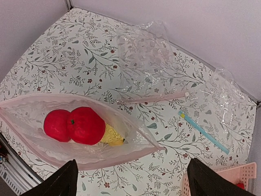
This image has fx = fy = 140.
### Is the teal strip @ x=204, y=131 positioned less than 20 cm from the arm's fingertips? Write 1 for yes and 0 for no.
0

